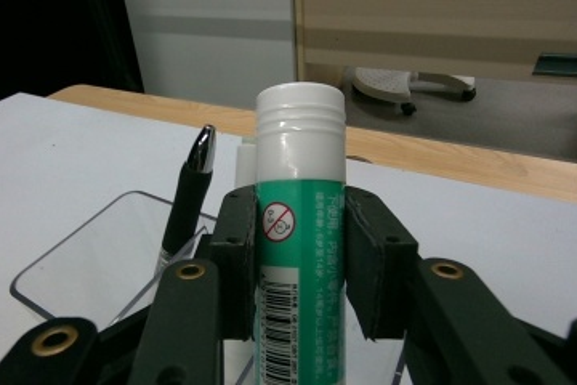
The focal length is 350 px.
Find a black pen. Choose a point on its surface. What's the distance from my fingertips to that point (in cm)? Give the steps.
Where the fingertips would meet: at (296, 212), depth ≈ 11.2 cm
Black pen: at (197, 167), depth ≈ 12.5 cm
Ahead = object depth − fingertip depth = 12.5 − 11.2 = 1.3 cm
Right of the fingertips ≈ -3.4 cm
Down from the fingertips ≈ -1.5 cm
Total distance = √(ahead² + right² + down²) = √(1.3² + (-3.4)² + (-1.5)²) = 3.9 cm
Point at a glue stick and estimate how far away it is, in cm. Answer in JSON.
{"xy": [300, 108], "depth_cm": 7.8}
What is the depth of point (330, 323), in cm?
7.4
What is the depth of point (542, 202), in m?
0.270
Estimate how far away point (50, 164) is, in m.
0.383
